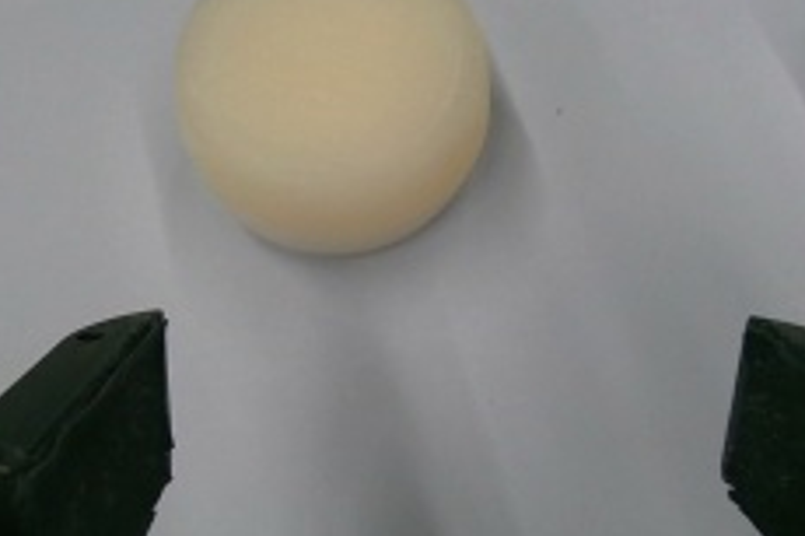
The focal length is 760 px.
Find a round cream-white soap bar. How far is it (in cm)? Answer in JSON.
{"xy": [334, 92], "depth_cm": 14.4}
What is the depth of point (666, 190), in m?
0.176
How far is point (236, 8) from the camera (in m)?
0.156
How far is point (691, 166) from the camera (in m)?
0.178
